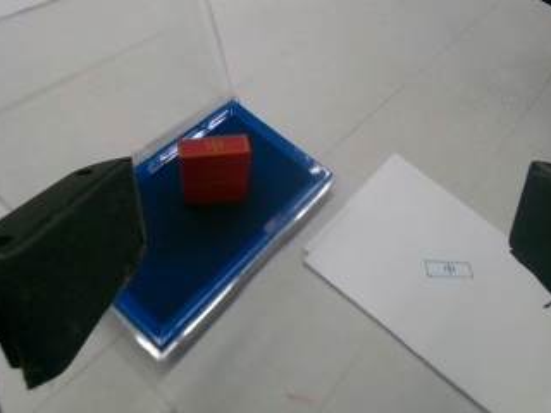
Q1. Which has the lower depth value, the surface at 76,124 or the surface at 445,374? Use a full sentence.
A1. Between the surface at 76,124 and the surface at 445,374, the one that comes first in depth is the surface at 445,374.

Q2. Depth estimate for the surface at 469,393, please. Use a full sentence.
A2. The image puts the surface at 469,393 at a depth of 0.182m.

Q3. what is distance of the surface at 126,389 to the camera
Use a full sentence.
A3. In camera coordinates, the surface at 126,389 has a depth of 0.168m.

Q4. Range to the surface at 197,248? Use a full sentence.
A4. From the viewpoint of this photo, the surface at 197,248 is 0.191m away.

